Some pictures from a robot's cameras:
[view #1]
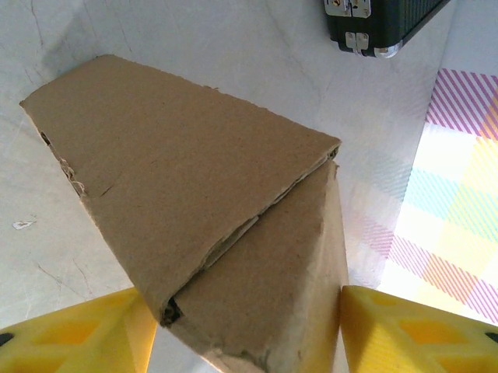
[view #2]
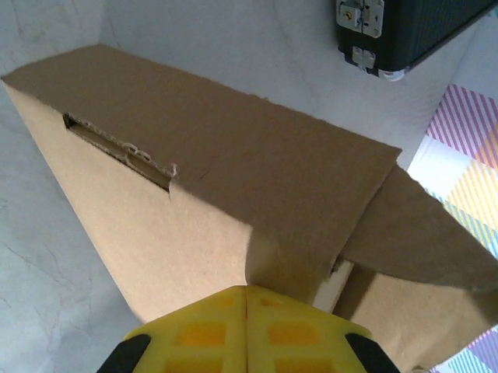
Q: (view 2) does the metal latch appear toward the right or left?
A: Right
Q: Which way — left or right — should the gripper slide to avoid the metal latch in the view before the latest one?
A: Left
